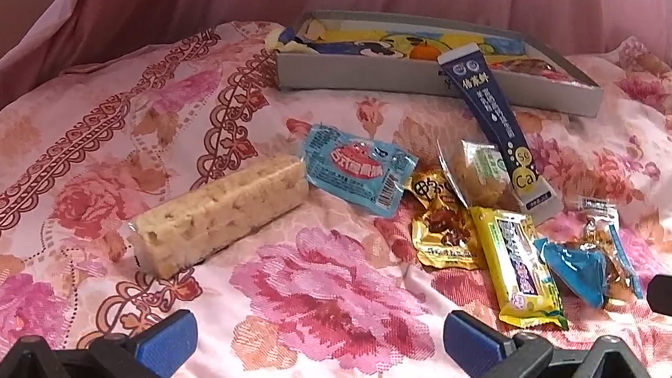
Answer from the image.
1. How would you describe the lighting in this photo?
Bright, with a pinkish tint
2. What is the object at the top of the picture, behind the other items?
It is a shallow grey box with colourful cartoon-like pictures in it.
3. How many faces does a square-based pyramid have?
Five faces
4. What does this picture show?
Several packaged snacks and a shallow box lie on a pink floral cloth, with a gripper's blue-padded fingers at the bottom edge.
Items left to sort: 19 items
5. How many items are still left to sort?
19 items
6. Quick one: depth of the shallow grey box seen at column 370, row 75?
In this image, the depth of the shallow grey box seen at column 370, row 75 is roughly 341 millimetres.
